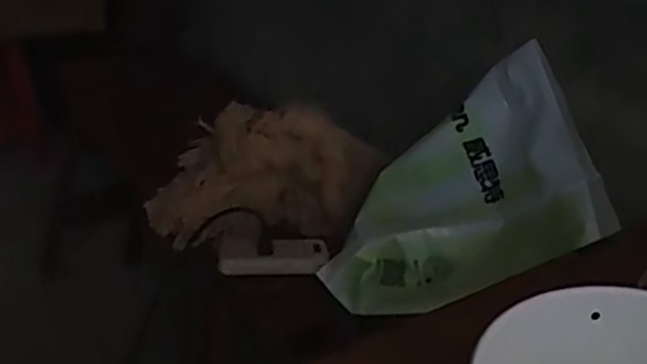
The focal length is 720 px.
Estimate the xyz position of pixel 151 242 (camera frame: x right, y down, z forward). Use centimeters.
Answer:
(-42.5, 15.0, 177.8)

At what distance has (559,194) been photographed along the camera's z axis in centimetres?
79.4

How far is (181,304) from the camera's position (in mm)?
954

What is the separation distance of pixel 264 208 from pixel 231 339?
7.10 inches

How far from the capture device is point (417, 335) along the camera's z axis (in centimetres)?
46.4

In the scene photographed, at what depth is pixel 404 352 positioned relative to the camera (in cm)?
46.2

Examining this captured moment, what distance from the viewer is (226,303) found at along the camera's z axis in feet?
3.07

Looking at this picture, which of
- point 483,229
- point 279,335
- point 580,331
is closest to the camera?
point 580,331

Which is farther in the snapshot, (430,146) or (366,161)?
(366,161)

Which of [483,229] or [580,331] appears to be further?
[483,229]

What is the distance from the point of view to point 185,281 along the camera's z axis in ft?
3.14

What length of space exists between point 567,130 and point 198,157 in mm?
485

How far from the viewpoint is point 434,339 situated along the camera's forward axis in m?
0.46

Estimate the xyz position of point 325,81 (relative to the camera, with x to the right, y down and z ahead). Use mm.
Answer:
(4, -215, 1539)

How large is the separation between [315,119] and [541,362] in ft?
2.08

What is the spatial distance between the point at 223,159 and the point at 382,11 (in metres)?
0.54

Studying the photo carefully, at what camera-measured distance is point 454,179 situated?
0.88 meters

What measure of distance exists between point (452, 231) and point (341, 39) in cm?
72.1

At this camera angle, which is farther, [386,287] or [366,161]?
[366,161]

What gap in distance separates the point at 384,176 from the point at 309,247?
0.14 metres

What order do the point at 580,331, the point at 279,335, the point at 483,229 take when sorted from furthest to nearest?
the point at 279,335
the point at 483,229
the point at 580,331

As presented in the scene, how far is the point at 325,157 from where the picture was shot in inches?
38.59

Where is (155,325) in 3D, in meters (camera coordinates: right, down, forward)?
(-0.228, 0.195, 0.975)
